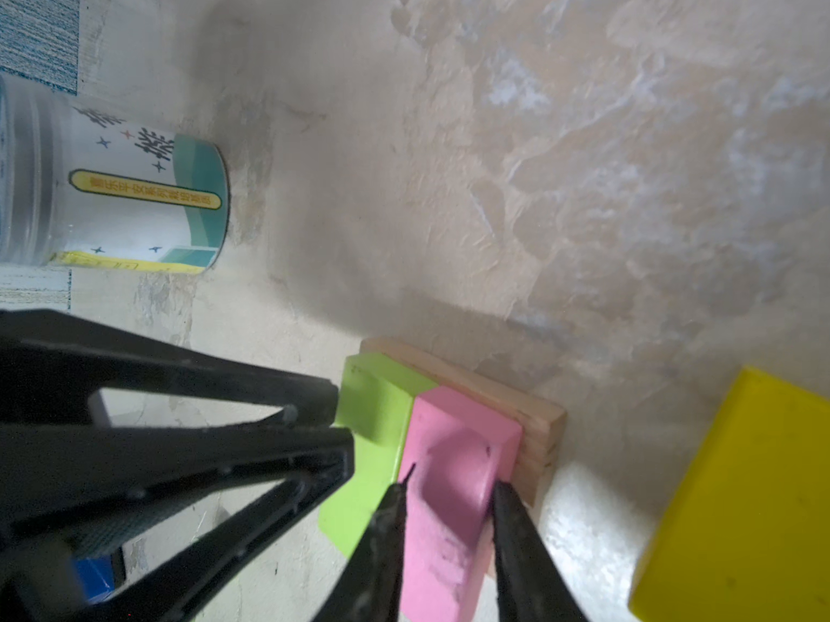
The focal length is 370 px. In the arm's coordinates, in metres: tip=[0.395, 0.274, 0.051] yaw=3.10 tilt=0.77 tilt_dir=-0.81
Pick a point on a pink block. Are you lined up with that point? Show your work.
Pink block: at (461, 440)
Going straight down, the gripper lands at: (451, 504)
Gap right in the image ≈ 0.003 m
Gap up in the image ≈ 0.016 m
Image right, in the arm's axes = (cos(yaw), sin(yaw)) = (cos(3.10), sin(3.10)) = (-0.999, 0.042)
Image up, in the arm's axes = (-sin(yaw), cos(yaw)) = (-0.042, -0.999)
Move = gap right × image right + gap up × image up = 0.003 × (-0.999, 0.042) + 0.016 × (-0.042, -0.999) = (-0.004, -0.016) m
New position = tip + move = (0.395, 0.274) + (-0.004, -0.016) = (0.391, 0.258) m
Length of the move = √((-0.004)² + (-0.016)²) = 0.016 m
Lined up (within 0.02 m)? 0.016 < 0.02, so yes
